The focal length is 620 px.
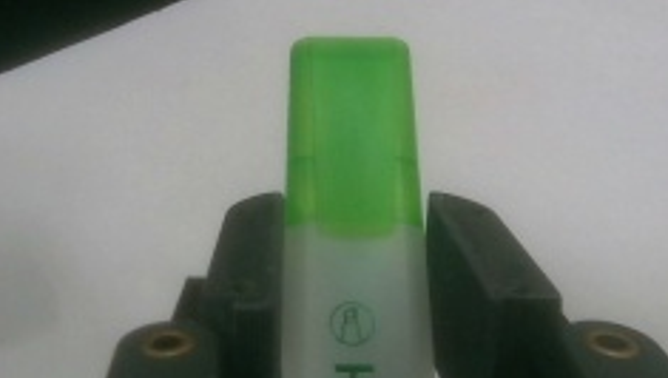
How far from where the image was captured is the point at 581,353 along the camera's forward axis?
0.068 m

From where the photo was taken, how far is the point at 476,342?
0.078m

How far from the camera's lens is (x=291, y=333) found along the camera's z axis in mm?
82

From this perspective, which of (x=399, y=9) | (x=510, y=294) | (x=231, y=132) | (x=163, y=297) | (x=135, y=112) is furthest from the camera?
(x=399, y=9)

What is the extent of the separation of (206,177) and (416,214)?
18.9 cm

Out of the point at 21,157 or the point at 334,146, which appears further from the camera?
the point at 21,157

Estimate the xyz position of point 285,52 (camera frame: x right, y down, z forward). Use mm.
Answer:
(-26, -73, 331)

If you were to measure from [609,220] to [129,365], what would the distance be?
8.03 inches

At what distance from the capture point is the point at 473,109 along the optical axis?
11.07 inches

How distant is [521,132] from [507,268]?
0.657ft

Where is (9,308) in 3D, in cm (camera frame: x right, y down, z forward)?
(-12.2, 4.5, 22.5)

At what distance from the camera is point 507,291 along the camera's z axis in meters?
0.073

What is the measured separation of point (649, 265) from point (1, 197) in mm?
263

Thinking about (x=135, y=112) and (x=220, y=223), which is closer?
(x=220, y=223)

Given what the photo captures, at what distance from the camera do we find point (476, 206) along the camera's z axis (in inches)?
3.81

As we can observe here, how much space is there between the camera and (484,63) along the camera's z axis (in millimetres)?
305

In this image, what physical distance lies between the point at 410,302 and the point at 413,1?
0.988 ft

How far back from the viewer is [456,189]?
246 mm

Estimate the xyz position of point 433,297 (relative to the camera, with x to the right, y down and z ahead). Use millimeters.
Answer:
(15, 16, 92)

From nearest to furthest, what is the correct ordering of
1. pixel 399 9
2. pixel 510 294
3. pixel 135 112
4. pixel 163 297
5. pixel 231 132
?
pixel 510 294
pixel 163 297
pixel 231 132
pixel 135 112
pixel 399 9

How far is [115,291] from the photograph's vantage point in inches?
8.89

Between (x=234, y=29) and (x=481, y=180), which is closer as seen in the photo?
(x=481, y=180)
